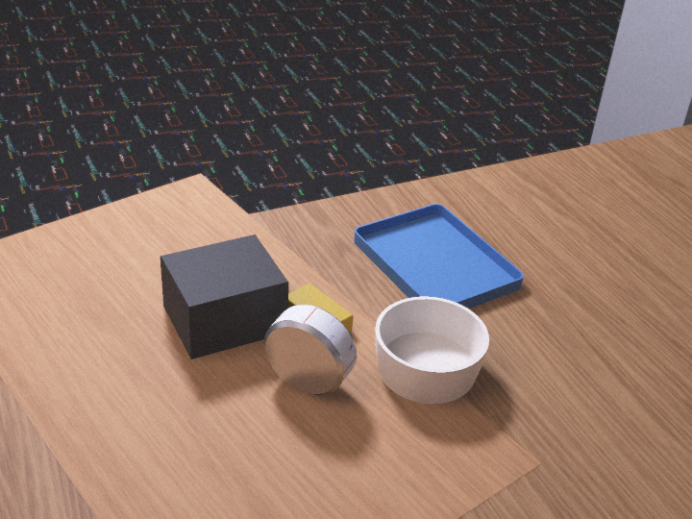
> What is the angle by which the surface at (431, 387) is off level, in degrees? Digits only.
82
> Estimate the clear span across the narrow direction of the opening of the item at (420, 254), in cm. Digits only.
12.3
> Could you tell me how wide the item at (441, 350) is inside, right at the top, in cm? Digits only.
10.2
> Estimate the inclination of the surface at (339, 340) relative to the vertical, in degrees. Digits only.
42
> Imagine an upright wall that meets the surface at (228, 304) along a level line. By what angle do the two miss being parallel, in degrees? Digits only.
0
